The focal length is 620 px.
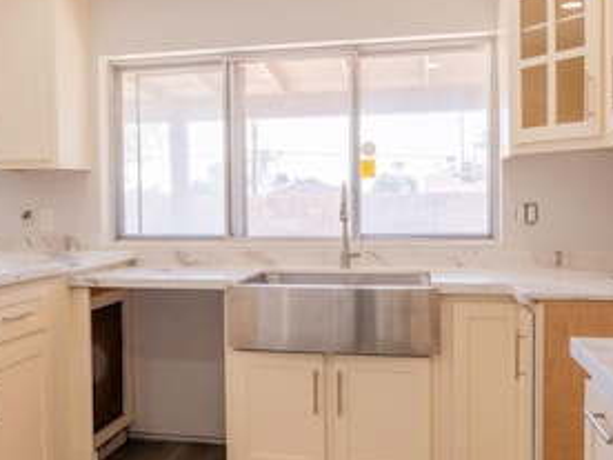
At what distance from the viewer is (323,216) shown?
312cm

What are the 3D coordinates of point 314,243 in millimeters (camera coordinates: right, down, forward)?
(27, 64, 3032)

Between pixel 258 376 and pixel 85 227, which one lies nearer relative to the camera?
pixel 258 376

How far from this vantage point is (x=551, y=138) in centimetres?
248

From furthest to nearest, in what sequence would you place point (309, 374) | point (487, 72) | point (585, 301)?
point (487, 72) → point (309, 374) → point (585, 301)

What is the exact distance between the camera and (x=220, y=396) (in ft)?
10.2

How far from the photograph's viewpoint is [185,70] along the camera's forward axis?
324cm

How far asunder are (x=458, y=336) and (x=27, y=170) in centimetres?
220

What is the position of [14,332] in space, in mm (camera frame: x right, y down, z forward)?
(-1068, 372, 2211)

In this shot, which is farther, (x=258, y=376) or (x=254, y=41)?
(x=254, y=41)

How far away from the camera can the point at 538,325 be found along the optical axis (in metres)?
2.10

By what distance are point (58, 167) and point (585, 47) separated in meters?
2.31

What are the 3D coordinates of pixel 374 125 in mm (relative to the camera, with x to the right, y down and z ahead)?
(321, -513, 3089)

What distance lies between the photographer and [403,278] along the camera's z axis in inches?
112

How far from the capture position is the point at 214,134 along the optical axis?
321 centimetres

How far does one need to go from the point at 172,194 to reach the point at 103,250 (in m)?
0.46

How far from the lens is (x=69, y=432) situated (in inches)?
101

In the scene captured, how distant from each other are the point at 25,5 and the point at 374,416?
2418 mm

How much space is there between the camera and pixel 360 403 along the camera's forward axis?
2426 mm

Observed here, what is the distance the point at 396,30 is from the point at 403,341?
1464 millimetres

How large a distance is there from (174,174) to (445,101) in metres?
1.41

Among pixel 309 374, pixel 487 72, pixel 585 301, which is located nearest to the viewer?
pixel 585 301
